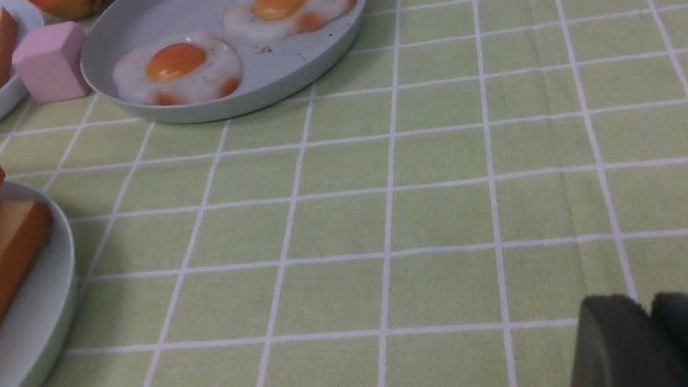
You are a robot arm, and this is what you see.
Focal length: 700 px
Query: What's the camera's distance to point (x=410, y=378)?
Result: ~0.262 m
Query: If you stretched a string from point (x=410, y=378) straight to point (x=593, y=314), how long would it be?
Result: ~0.170 m
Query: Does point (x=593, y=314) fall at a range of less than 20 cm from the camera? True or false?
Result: true
